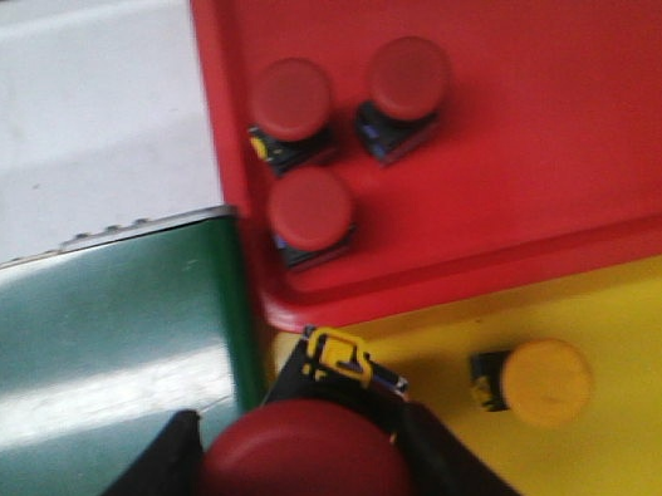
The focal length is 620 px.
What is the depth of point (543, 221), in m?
0.342
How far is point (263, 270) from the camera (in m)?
0.320
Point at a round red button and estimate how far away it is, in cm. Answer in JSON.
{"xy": [292, 97], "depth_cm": 28.0}
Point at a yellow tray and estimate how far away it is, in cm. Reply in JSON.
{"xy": [616, 474], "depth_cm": 32.9}
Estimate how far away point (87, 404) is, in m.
0.277
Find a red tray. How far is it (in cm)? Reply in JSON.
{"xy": [559, 168], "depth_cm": 34.6}
